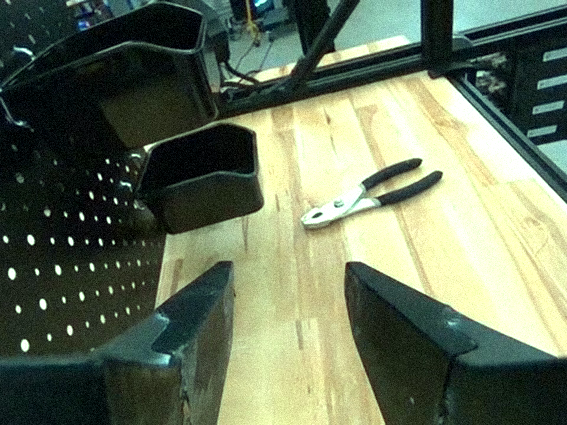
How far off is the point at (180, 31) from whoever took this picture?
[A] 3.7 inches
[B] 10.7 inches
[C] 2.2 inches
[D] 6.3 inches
[B]

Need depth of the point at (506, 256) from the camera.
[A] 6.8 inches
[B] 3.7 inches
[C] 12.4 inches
[C]

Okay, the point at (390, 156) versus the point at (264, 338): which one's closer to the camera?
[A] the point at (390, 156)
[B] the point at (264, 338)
[B]

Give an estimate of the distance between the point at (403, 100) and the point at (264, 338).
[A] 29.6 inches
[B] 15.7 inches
[B]

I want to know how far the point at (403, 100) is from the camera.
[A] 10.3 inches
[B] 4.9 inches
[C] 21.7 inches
[C]

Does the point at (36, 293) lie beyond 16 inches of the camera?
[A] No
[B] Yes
[A]

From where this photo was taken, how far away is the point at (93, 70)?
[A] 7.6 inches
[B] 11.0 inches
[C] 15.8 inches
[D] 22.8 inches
[A]

